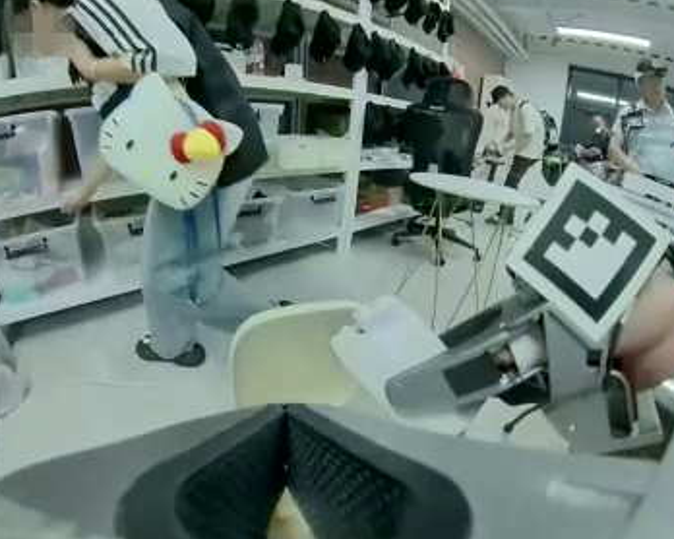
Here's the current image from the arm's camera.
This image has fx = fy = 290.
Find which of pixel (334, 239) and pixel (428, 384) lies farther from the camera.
Seen from the camera, of pixel (334, 239) and pixel (428, 384) the further one is pixel (334, 239).
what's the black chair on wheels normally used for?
sitting at a desk
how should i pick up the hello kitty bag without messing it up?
gently, by its strap
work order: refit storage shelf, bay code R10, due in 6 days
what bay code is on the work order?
R10
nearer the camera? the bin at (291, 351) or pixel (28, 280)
Between the bin at (291, 351) and pixel (28, 280), the one more in the foreground is the bin at (291, 351).
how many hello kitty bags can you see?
there's one hello kitty bag.
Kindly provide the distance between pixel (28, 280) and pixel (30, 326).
In the real scene, pixel (28, 280) and pixel (30, 326) are separated by 30.7 cm, point to point.
